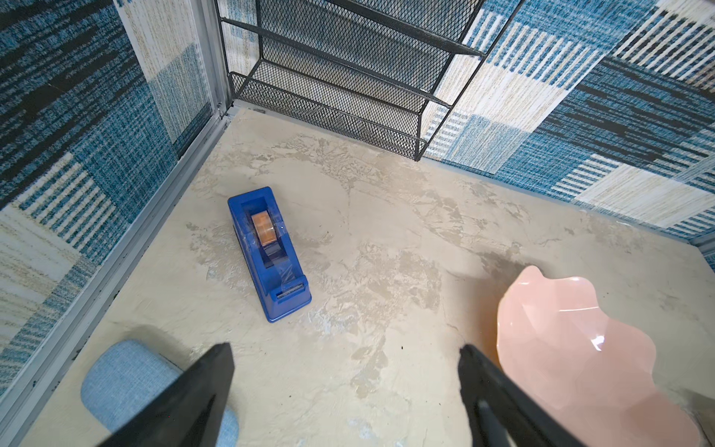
> Gust hitting the case seen at (127, 375) on its centre-facing side: would it move right or left in the photo?
left
> Relative to the tape dispenser seen at (271, 251), is a rightward gripper move in the camera view a move away from or toward it?
away from
